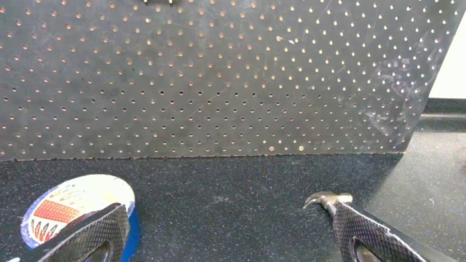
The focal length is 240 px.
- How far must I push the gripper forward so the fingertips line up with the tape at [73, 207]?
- 109 mm
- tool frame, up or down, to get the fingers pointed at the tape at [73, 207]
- Down
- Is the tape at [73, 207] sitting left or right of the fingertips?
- Left
